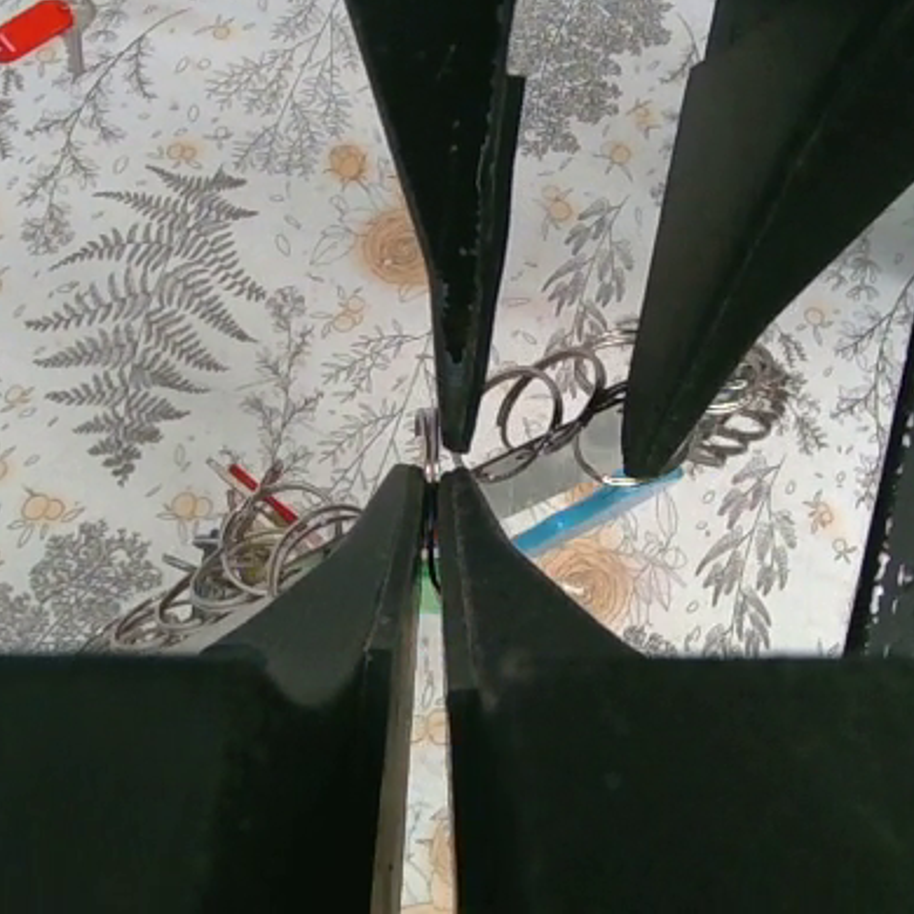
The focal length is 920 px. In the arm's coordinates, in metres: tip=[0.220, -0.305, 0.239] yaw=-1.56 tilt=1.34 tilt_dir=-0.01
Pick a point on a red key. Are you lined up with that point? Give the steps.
Red key: pixel (45, 22)
Spot straight below the gripper: (425, 477)
Offset right in the picture ≈ -0.190 m
Offset up in the picture ≈ 0.320 m
Picture right, in the arm's axes = (cos(yaw), sin(yaw)) = (cos(-1.56), sin(-1.56)) = (0.011, -1.000)
Picture up, in the arm's axes = (-sin(yaw), cos(yaw)) = (1.000, 0.011)
Move = offset right · picture right + offset up · picture up = -0.190 · (0.011, -1.000) + 0.320 · (1.000, 0.011) = (0.318, 0.194) m
New position = tip + move = (0.220, -0.305) + (0.318, 0.194) = (0.538, -0.111) m
Distance to move = √(0.318² + 0.194²) = 0.373 m
Lined up (within 0.02 m)? 0.373 ≥ 0.02, so no
